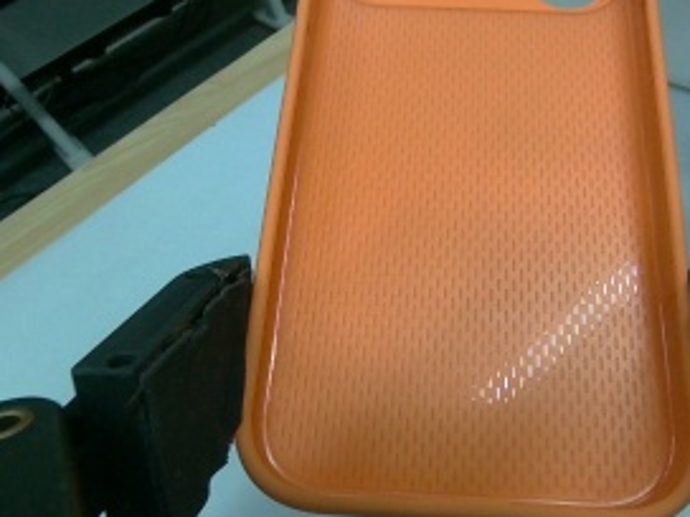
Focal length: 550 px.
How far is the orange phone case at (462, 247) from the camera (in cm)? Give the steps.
True span ≈ 7.2 cm
Opposite edges: (262, 247), (683, 247)
Span in pixels = 683 − 262 = 421 px
Depth = focal length × true span ÷ span in pixels = 550 × 7.2 ÷ 421 = 9.4 cm
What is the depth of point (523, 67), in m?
0.112
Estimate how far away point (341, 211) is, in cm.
10.2
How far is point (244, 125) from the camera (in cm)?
37.9
